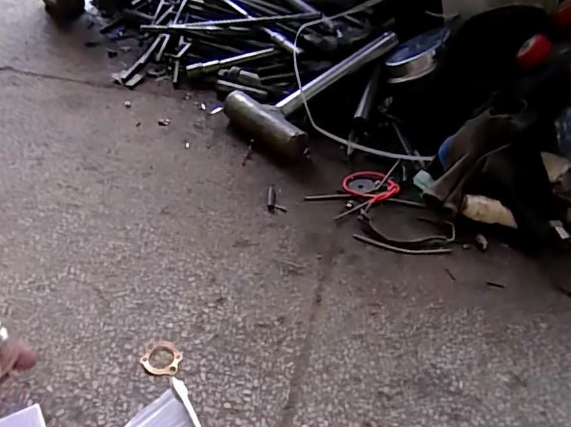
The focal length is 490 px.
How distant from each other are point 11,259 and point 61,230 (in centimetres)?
6.1

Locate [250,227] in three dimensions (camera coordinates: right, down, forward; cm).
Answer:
(-4.2, 1.7, 59.5)

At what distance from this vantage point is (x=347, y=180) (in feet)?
2.169

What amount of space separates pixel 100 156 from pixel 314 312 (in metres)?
0.377

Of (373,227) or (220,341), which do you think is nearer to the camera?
(220,341)

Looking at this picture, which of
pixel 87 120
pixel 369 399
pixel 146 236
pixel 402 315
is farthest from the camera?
pixel 87 120

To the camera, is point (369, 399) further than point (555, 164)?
No

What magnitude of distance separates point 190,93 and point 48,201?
11.76 inches

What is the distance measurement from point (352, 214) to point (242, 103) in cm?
24.3

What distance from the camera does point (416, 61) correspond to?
0.757 m

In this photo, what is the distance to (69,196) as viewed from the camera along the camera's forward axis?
24.40 inches

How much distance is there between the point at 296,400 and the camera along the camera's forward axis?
1.453 feet

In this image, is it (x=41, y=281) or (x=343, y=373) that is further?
(x=41, y=281)

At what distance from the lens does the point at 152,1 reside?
0.986 meters

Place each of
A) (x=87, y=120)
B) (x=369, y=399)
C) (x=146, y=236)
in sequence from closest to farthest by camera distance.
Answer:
(x=369, y=399)
(x=146, y=236)
(x=87, y=120)

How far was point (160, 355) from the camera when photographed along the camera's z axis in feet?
1.526

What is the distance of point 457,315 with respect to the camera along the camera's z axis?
52.1cm

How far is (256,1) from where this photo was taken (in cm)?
90.5

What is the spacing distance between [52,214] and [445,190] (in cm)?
48.0

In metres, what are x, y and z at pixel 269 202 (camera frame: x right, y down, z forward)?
(-0.020, -0.014, 0.622)

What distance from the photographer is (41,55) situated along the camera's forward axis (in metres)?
0.865

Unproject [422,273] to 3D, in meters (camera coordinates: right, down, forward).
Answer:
(0.157, 0.069, 0.561)

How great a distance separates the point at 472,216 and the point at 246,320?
0.305 m
